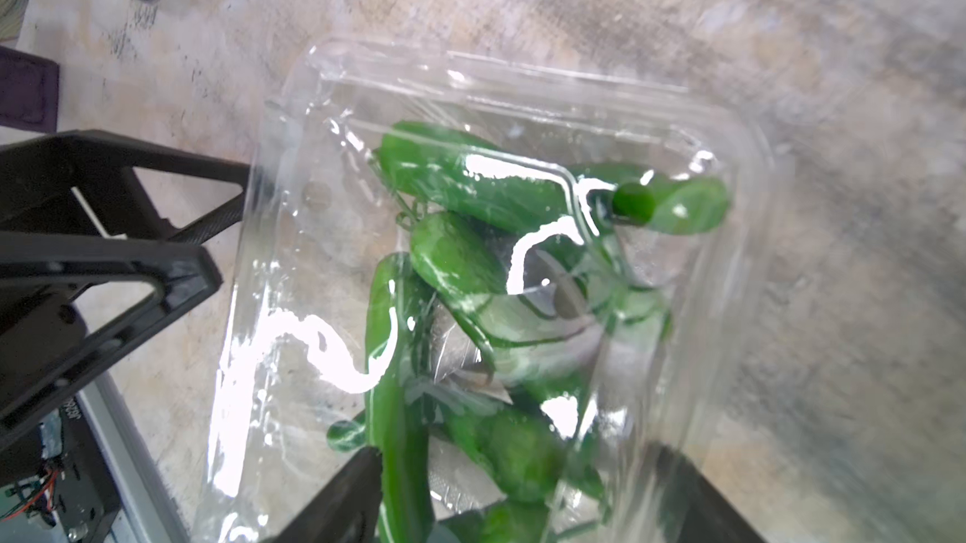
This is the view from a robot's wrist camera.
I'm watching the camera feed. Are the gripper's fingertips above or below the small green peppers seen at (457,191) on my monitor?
below
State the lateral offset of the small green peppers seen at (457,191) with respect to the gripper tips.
0.019m left
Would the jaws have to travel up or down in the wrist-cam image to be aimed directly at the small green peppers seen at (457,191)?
up
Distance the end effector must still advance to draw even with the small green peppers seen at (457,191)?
0.051m
